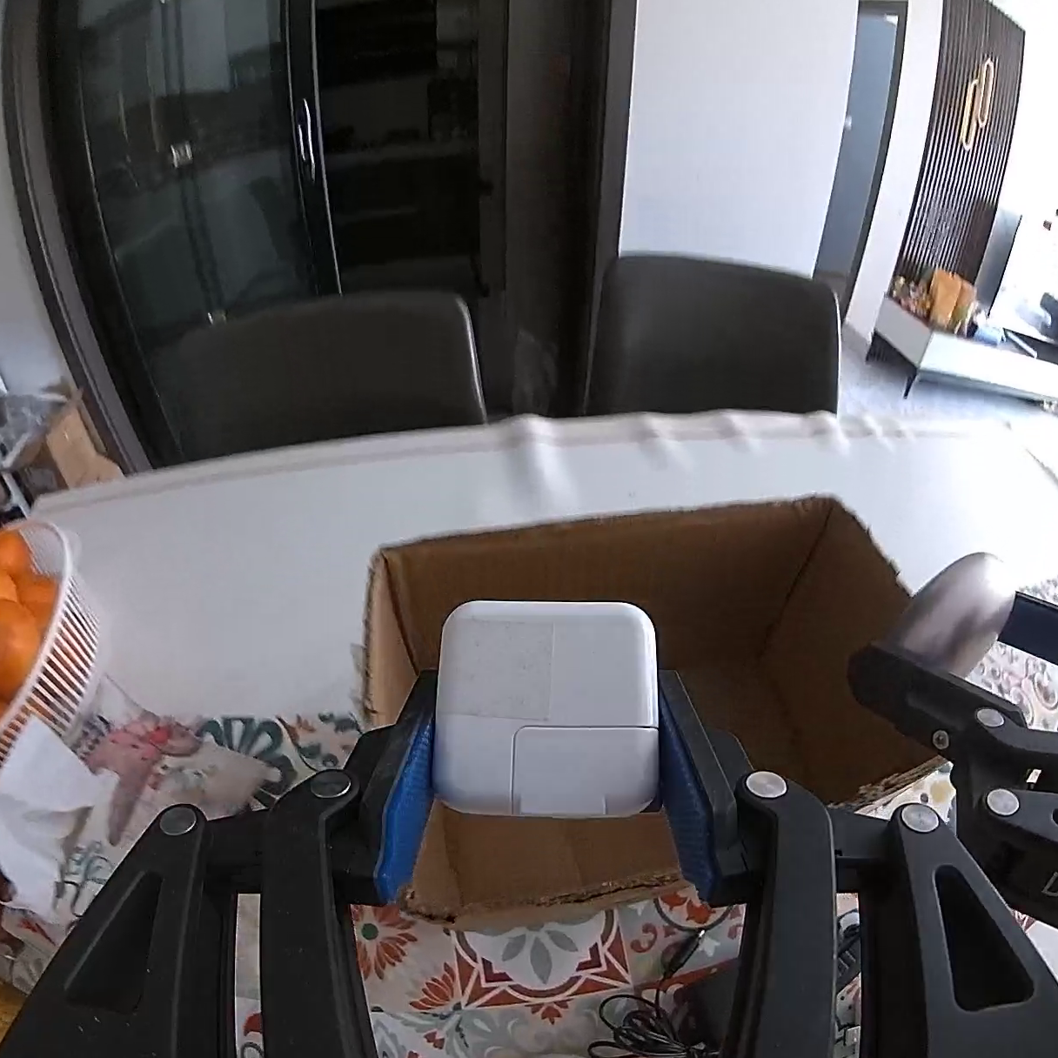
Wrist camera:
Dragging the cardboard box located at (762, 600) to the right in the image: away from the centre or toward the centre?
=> Away from the centre.
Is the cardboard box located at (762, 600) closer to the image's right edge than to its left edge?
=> Yes.
